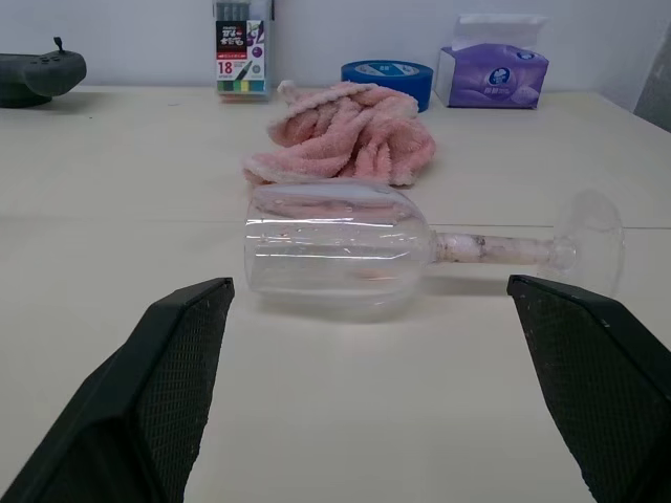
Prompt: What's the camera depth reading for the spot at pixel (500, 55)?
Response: The spot at pixel (500, 55) sits about 52.0 cm away.

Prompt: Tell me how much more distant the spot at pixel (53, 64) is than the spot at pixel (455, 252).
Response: That's about 27.0 cm.

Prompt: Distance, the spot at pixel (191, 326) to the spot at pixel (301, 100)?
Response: Just about 31.6 cm.

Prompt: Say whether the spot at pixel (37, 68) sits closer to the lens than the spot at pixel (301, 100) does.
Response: no

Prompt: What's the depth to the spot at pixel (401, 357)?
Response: About 19.8 cm.

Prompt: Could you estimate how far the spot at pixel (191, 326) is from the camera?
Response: Approximately 7.7 cm.

